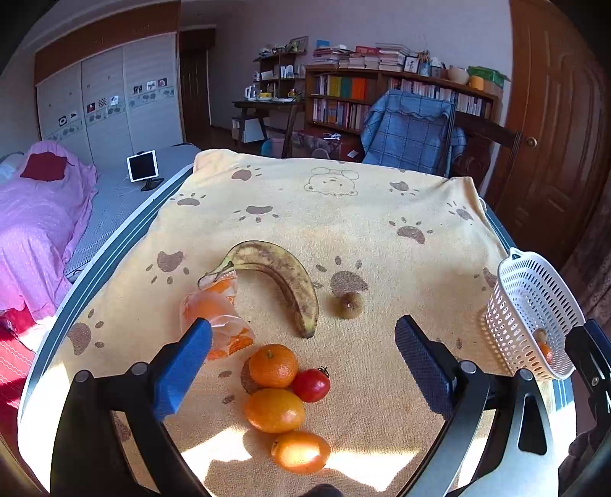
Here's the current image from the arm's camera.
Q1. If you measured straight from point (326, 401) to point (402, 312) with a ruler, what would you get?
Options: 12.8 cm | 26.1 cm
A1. 12.8 cm

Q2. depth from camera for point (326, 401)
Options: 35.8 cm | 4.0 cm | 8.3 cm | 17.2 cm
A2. 17.2 cm

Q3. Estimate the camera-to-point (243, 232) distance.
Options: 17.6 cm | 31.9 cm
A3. 31.9 cm

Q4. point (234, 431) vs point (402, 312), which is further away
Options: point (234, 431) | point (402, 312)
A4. point (402, 312)

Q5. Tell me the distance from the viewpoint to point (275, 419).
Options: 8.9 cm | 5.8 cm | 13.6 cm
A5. 13.6 cm

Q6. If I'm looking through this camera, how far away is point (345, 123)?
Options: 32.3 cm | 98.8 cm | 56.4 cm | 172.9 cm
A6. 172.9 cm

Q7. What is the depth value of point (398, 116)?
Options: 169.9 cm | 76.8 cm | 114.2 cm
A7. 114.2 cm

